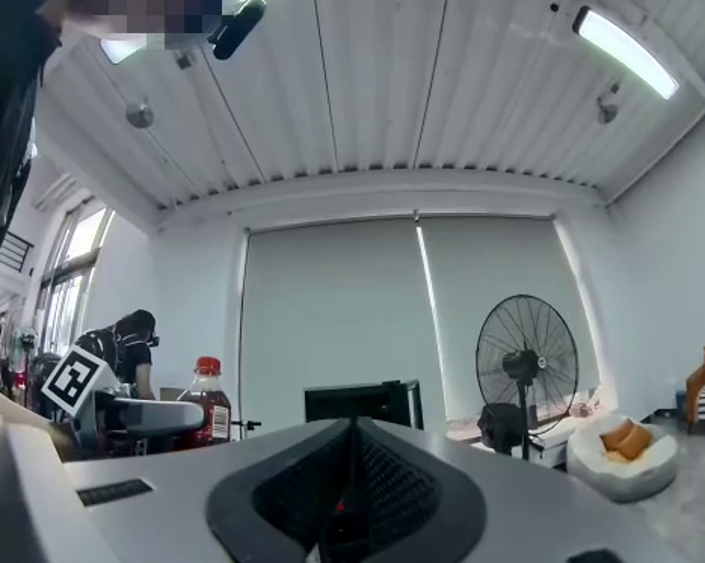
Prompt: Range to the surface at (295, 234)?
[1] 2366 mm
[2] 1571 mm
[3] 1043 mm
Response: [1] 2366 mm

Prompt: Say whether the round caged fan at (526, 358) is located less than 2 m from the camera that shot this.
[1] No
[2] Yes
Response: [2] Yes

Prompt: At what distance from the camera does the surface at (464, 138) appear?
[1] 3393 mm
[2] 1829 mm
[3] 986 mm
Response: [2] 1829 mm

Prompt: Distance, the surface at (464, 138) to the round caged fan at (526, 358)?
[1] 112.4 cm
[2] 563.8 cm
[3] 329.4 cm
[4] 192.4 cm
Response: [4] 192.4 cm

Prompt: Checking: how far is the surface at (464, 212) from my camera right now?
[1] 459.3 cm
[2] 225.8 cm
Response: [2] 225.8 cm

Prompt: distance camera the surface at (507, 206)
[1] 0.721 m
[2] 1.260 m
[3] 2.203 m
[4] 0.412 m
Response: [3] 2.203 m

